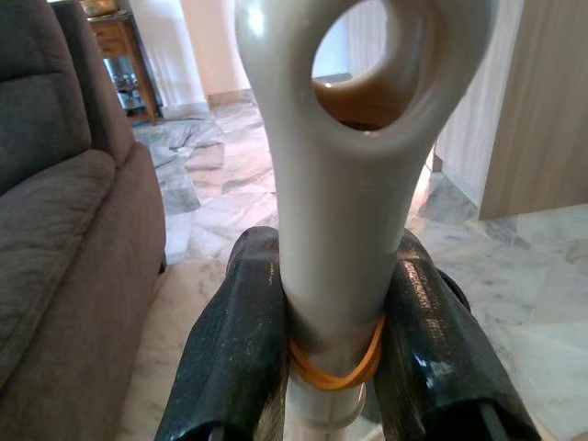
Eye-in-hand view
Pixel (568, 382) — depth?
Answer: 0.853 metres
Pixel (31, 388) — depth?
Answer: 0.499 metres
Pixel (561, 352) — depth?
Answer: 0.915 metres
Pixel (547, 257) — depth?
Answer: 1.193 metres
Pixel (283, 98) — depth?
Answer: 0.069 metres
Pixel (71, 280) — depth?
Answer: 0.638 metres
